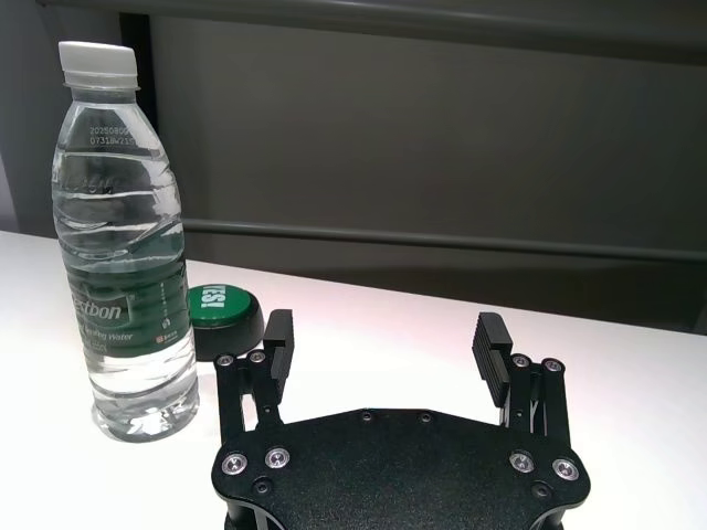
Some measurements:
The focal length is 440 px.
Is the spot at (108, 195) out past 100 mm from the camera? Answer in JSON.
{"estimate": true}
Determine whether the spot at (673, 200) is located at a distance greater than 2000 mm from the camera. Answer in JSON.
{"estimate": false}
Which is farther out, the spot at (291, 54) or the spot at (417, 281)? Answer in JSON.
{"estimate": "spot at (417, 281)"}
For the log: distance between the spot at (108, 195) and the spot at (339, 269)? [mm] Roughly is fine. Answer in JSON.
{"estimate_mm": 848}
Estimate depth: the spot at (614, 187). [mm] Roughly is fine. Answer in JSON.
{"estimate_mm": 930}
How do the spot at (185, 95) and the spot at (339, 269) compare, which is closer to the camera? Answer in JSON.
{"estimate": "spot at (185, 95)"}
